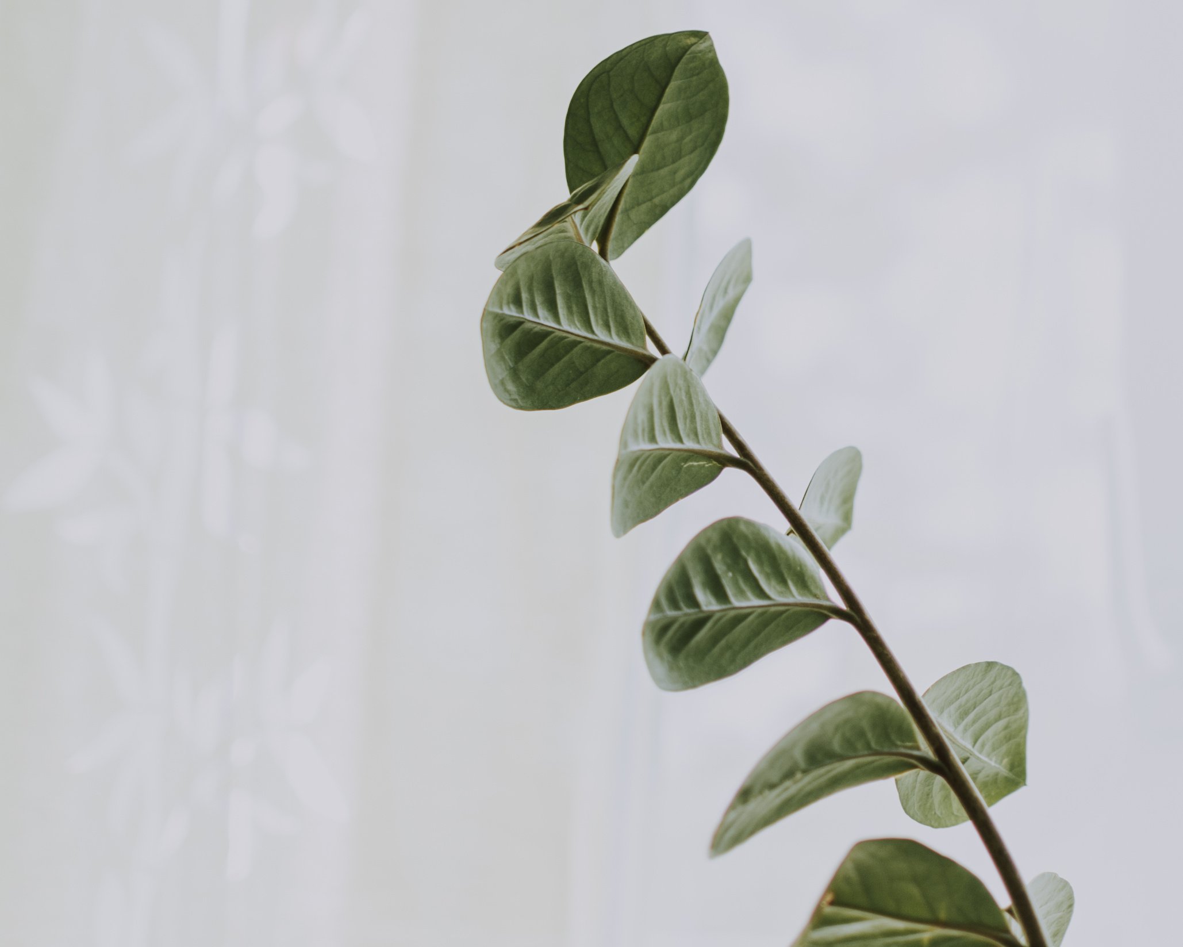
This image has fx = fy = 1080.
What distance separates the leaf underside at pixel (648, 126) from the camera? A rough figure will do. roughly 34 centimetres
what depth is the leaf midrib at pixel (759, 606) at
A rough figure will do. roughly 31 centimetres
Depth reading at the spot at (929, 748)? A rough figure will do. roughly 31 centimetres
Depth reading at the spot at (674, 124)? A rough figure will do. roughly 34 centimetres
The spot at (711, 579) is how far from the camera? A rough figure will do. roughly 31 centimetres
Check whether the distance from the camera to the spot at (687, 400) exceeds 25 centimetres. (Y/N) Y
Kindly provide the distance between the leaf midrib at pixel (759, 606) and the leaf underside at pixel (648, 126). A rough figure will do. roughly 15 centimetres
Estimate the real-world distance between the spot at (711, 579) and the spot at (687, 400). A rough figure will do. roughly 5 centimetres
